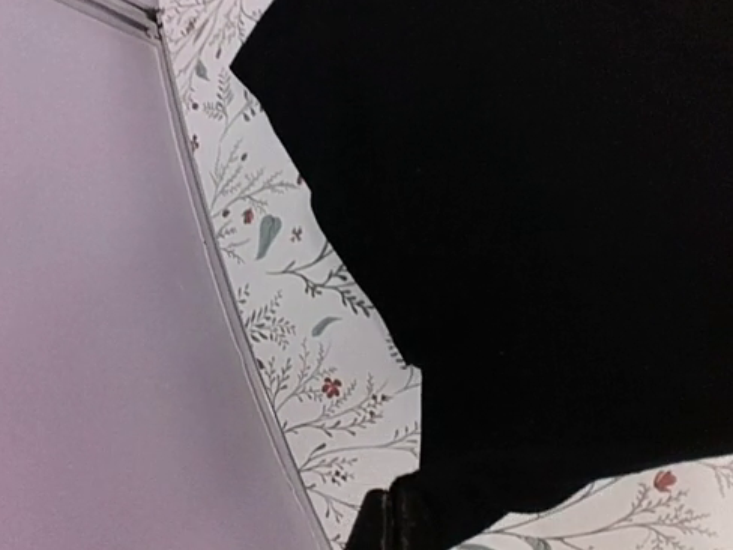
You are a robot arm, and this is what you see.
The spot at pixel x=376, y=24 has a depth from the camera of 30.8 cm.
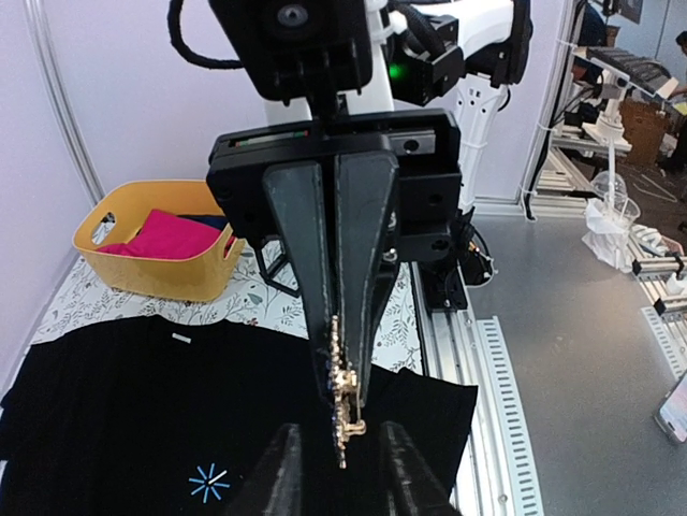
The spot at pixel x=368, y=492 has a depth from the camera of 36.7 cm.
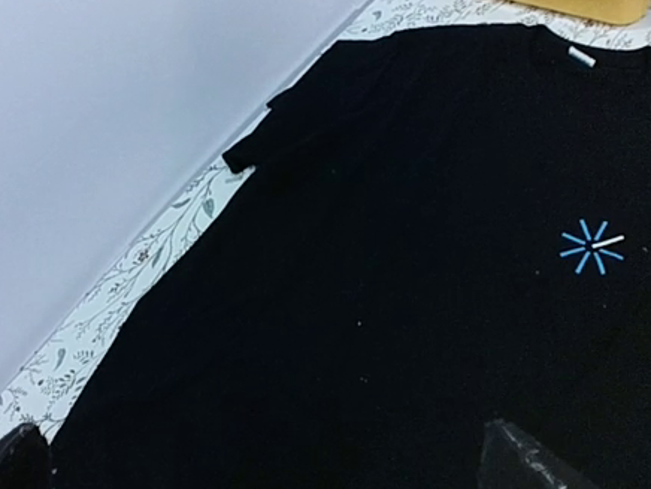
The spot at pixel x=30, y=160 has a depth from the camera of 45.9 cm.
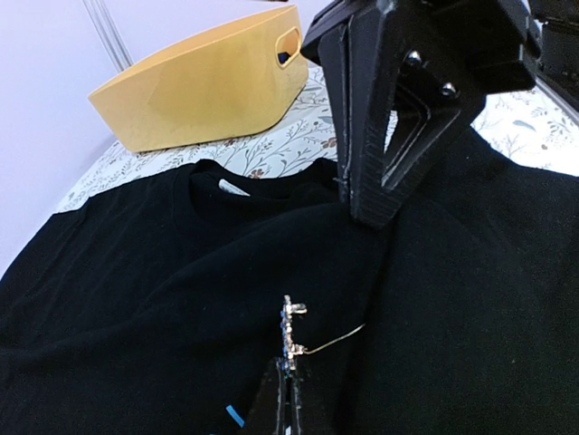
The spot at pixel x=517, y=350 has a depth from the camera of 10.5 cm.
